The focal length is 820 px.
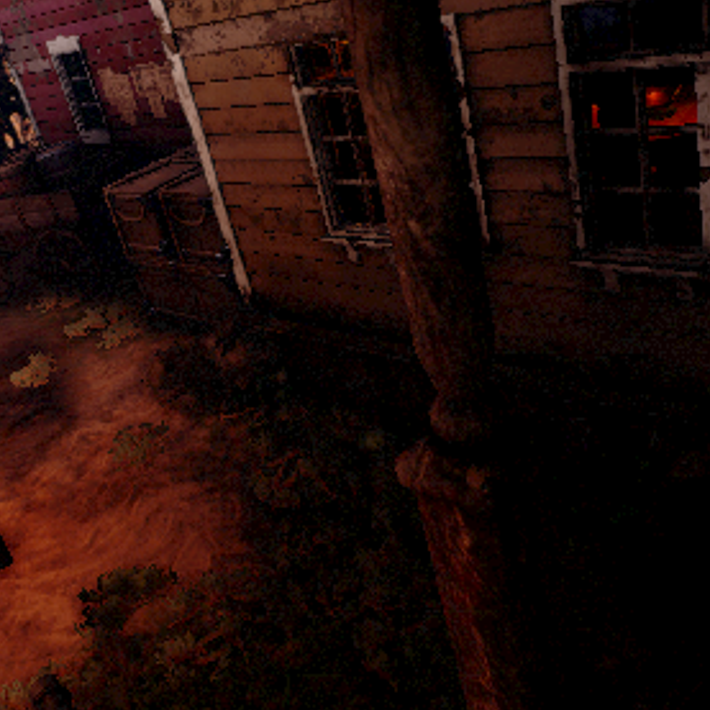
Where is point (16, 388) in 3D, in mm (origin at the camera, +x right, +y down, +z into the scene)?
(-4138, 407, 9561)

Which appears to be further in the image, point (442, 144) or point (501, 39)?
point (501, 39)

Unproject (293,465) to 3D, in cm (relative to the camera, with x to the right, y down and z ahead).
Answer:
(-56, 94, 707)

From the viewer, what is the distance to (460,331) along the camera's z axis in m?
2.14

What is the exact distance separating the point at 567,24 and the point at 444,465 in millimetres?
2979

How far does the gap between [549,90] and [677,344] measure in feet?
5.36

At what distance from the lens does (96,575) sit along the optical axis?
6336 millimetres

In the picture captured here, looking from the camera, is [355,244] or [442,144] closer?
[442,144]

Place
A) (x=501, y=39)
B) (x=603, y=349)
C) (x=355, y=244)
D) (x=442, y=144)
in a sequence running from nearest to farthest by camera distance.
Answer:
(x=442, y=144)
(x=501, y=39)
(x=603, y=349)
(x=355, y=244)

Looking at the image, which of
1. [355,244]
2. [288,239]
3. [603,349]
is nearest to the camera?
[603,349]

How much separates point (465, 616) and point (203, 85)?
16.5 feet

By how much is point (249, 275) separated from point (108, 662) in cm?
347

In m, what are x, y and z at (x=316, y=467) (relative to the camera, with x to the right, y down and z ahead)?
(-0.34, 0.92, 6.77)

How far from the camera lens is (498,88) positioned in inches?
190

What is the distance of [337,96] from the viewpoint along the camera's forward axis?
581 cm

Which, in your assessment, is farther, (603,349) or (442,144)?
(603,349)

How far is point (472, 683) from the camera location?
2.84 metres

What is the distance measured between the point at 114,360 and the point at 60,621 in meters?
4.23

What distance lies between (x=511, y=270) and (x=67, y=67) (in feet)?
33.8

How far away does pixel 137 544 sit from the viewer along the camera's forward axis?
6583 mm

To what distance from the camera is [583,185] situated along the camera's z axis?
4819mm

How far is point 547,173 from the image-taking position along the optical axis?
16.2ft

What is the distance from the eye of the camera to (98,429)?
327 inches
